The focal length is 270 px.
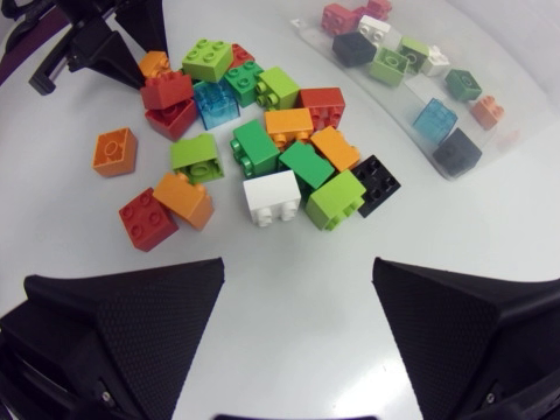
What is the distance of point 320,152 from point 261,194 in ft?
0.159

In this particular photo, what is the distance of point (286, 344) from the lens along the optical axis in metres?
0.158

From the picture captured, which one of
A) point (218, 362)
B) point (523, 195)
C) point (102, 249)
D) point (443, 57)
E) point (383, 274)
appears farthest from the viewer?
point (523, 195)

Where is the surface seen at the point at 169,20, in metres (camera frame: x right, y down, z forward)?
(-0.153, -0.246, 0.262)

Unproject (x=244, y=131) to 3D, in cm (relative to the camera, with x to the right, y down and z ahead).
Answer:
(-2.4, -5.2, 17.0)

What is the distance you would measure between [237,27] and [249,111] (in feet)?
0.447

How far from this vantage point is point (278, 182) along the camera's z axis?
0.159 meters

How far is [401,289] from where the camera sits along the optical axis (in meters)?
0.078

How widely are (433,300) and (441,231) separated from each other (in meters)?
0.150

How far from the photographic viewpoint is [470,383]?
39mm

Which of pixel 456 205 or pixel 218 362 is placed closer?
pixel 218 362

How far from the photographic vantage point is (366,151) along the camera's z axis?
20.3 cm

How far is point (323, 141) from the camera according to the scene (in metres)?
0.169

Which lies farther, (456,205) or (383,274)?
(456,205)

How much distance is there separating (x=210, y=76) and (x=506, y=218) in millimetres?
297

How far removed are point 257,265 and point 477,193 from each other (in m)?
0.203

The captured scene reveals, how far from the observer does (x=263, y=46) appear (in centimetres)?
24.1

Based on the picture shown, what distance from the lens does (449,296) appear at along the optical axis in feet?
0.175

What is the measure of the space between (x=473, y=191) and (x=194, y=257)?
0.239 meters

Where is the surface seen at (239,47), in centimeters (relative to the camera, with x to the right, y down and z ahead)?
(-4.1, -15.1, 21.2)

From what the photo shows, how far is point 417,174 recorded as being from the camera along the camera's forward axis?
19.8 centimetres

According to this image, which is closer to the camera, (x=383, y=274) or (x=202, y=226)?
(x=383, y=274)

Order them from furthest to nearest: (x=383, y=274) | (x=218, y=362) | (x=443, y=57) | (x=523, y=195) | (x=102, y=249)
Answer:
(x=523, y=195) > (x=102, y=249) > (x=218, y=362) > (x=443, y=57) > (x=383, y=274)
